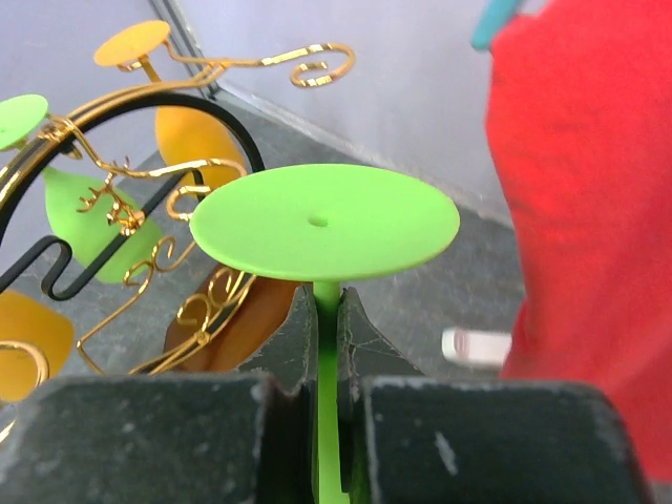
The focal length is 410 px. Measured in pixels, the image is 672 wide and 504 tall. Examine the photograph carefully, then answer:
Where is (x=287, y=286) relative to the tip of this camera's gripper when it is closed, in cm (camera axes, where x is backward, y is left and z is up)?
(-32.9, 5.5, -2.1)

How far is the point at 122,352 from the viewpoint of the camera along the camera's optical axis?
492 millimetres

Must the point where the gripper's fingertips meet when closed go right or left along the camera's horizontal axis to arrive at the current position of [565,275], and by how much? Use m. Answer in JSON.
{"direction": "right", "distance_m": 0.077}

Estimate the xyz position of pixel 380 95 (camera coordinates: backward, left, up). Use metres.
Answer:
(-0.467, -0.051, 0.181)

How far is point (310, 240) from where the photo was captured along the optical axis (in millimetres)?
107

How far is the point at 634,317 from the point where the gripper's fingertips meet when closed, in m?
0.12

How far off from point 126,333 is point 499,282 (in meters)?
0.45

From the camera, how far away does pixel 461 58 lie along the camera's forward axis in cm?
36.0

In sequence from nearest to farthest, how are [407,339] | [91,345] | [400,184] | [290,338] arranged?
[290,338] → [400,184] → [407,339] → [91,345]

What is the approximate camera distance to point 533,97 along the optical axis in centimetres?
10.8

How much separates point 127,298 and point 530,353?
0.51 meters

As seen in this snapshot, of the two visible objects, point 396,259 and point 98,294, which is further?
point 98,294

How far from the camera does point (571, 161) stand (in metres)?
0.11

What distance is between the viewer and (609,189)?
10.9 cm

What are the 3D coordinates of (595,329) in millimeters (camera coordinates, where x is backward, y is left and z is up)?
(-151, -97, -28)

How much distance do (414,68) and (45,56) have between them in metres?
0.53

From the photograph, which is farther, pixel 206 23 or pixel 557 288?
pixel 206 23

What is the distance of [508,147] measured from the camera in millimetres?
122

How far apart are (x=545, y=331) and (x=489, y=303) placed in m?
0.29

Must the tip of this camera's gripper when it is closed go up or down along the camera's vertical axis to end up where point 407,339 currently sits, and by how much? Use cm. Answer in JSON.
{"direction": "down", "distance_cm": 7.3}

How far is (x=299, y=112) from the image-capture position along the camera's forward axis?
628mm

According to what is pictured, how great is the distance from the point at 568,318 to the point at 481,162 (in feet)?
1.05

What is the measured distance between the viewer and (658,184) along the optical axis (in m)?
0.11

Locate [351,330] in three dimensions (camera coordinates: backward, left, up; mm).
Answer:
(-101, -4, -19)

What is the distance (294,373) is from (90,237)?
0.914ft

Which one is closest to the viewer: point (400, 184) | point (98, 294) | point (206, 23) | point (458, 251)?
point (400, 184)

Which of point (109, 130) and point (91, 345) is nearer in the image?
point (91, 345)
